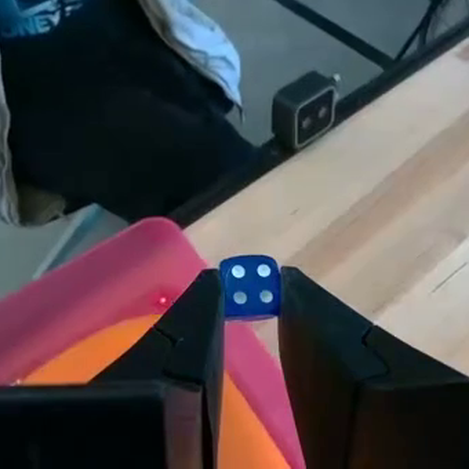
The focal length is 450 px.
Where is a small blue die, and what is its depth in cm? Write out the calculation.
Pixel: (250, 271)
Edges: (250, 255), (250, 319)
Apparent size = 319 - 255 = 64 px
True size: about 1.5 cm
Depth = focal length * true size / apparent size = 450 * 1.5 / 64 = 10.5 cm
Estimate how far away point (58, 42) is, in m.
0.71
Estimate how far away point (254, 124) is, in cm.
156.1
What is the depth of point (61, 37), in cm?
71.0
